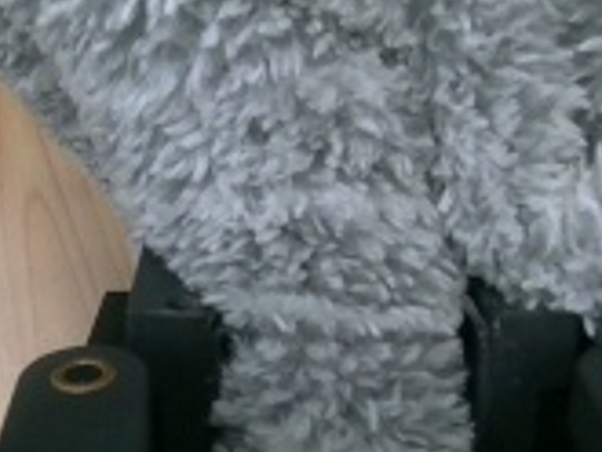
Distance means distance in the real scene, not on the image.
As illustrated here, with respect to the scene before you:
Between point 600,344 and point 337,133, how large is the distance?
0.034 m

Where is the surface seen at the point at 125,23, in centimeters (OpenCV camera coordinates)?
(-1.7, -2.0, 7.6)

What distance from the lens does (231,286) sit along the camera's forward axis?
0.264ft

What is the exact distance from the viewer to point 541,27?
8.2cm

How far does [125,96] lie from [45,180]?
14.5cm

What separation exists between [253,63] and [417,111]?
0.018 meters

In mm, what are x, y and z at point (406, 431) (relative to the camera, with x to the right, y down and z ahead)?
(10, 20, 80)

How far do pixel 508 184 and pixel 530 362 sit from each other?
18mm

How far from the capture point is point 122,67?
7.9 centimetres

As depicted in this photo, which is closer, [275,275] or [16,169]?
[275,275]

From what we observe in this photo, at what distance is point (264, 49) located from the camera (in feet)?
0.254

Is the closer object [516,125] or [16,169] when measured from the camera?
[516,125]

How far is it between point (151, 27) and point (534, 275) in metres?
0.046

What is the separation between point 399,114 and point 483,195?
0.012 meters

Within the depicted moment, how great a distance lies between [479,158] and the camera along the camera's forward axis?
0.273 feet

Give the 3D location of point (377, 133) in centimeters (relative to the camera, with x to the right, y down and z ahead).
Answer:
(0.7, -0.9, 7.9)

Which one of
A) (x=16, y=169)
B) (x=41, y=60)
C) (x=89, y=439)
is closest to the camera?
(x=89, y=439)

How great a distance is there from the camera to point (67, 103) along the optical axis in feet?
0.283

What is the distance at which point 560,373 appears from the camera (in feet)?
0.266

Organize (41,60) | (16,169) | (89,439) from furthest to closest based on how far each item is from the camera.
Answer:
(16,169) → (41,60) → (89,439)

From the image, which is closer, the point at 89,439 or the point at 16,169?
the point at 89,439

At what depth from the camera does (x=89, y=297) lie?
203 mm

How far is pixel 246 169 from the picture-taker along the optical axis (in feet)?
0.259
